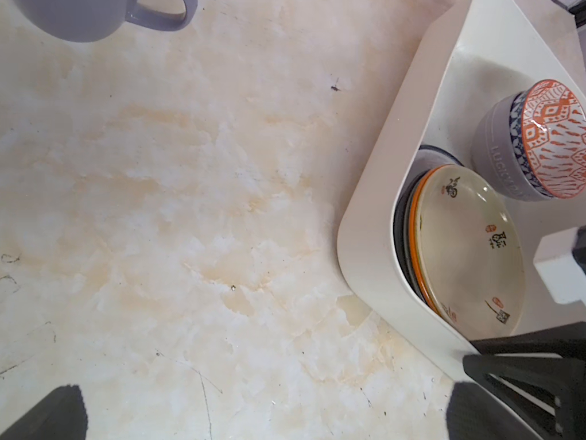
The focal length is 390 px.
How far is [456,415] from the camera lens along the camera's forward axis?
100 millimetres

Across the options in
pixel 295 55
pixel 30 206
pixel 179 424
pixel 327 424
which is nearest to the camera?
pixel 30 206

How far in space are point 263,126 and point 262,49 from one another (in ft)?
0.226

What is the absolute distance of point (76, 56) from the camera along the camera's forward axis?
0.248 meters

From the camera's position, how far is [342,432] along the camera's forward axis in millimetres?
322

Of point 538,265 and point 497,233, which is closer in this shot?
point 538,265

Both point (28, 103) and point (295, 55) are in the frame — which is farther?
point (295, 55)

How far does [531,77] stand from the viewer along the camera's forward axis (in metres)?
0.488

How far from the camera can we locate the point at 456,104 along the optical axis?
1.540ft

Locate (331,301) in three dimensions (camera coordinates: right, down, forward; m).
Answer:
(0.031, 0.063, 0.335)

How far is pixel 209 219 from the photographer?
28.5 centimetres

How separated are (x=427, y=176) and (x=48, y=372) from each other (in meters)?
0.327

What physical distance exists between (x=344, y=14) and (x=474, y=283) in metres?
0.285

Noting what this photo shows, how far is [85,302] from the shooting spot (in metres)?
0.233

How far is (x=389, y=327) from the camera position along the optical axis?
1.196ft

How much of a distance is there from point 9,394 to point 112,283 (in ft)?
0.245

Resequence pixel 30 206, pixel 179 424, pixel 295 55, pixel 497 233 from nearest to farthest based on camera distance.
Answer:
pixel 30 206, pixel 179 424, pixel 295 55, pixel 497 233

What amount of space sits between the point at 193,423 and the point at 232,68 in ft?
0.828

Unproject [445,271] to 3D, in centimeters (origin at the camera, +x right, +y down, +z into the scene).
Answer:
(13.7, 4.2, 37.0)

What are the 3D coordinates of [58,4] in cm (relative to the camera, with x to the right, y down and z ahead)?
(-13.8, -11.8, 20.8)

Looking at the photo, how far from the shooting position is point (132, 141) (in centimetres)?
26.1

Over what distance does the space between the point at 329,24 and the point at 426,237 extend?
0.218 metres
